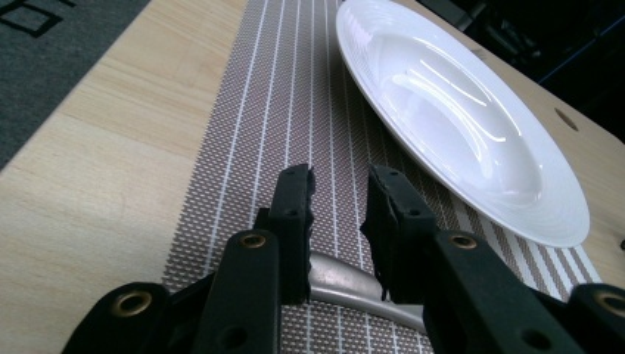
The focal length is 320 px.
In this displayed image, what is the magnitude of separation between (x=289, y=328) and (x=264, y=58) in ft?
0.48

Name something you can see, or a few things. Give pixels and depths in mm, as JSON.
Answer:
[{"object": "placemat", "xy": [295, 95], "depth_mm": 184}, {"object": "glossy white round plate", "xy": [472, 126], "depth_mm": 269}, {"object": "knife", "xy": [347, 283], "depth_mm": 104}]

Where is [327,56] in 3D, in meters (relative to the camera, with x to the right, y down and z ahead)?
(0.011, -0.086, 0.230)

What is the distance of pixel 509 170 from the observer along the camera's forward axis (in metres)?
0.24

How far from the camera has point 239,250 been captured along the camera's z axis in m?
0.07

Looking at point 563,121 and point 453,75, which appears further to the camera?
point 563,121

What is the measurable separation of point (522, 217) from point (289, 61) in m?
0.16

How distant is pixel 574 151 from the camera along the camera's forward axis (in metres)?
0.42

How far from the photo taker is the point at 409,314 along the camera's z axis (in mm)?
114

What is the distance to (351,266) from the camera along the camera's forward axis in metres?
0.11

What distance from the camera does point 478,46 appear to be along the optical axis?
495 millimetres

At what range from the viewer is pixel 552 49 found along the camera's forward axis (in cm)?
207.7

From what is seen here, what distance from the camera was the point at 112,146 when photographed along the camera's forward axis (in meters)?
0.11

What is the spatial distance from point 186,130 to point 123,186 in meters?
0.04

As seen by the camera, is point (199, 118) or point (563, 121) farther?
point (563, 121)

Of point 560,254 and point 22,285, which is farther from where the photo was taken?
point 560,254

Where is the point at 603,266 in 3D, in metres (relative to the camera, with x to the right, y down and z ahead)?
(0.237, 0.073, 0.259)

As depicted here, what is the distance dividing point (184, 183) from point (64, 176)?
0.119 feet
